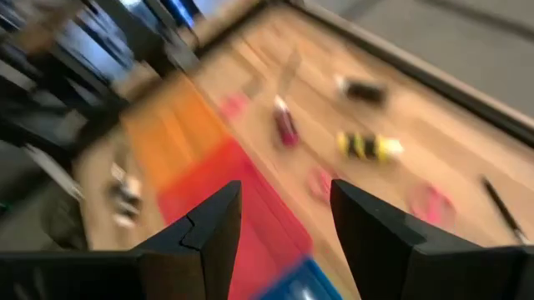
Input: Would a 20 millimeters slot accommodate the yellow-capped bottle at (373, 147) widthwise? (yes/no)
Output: No
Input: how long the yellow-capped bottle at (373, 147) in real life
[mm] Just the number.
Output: 101
